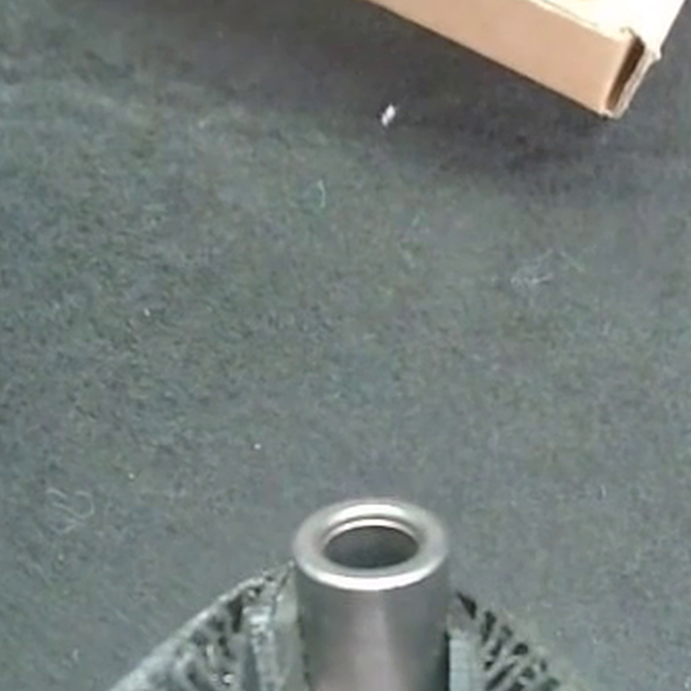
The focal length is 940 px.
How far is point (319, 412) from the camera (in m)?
0.210
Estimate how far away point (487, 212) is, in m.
0.204
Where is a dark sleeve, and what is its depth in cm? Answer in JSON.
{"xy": [371, 650], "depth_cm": 11.6}
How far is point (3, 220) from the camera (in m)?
0.220
